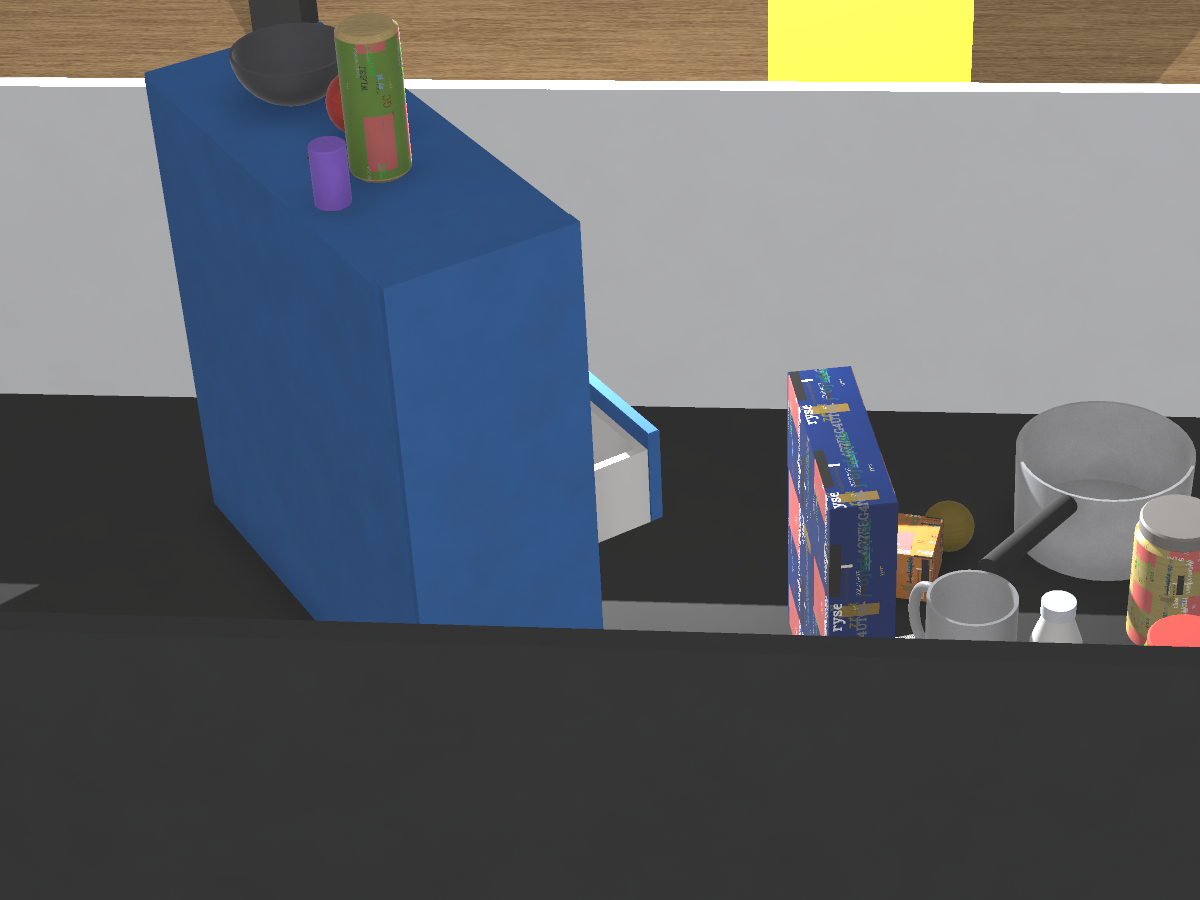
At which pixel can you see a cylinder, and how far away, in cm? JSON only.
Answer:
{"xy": [330, 173], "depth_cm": 204.3}

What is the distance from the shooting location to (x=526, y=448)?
2117 mm

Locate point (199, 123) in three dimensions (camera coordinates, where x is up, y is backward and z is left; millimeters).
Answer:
(288, -2207, 353)

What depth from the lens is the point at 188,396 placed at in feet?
9.20

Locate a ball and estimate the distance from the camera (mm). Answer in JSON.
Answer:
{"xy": [953, 524], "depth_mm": 2405}

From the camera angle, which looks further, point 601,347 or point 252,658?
point 601,347

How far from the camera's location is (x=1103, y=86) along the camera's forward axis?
2.49 m

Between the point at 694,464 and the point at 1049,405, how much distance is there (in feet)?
1.34

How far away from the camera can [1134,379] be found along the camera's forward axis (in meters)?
2.66

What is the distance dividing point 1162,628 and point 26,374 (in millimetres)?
1326

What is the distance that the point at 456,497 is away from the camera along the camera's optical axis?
2101mm

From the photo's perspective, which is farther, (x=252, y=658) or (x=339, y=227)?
(x=339, y=227)

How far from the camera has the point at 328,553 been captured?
2.29m

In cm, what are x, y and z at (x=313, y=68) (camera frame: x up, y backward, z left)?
(34.5, -226.6, 25.9)

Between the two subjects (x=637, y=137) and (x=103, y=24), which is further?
(x=103, y=24)

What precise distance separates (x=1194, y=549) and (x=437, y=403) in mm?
694

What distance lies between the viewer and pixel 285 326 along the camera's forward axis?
218.0 cm

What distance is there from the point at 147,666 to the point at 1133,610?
1011 mm

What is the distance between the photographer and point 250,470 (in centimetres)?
241.3
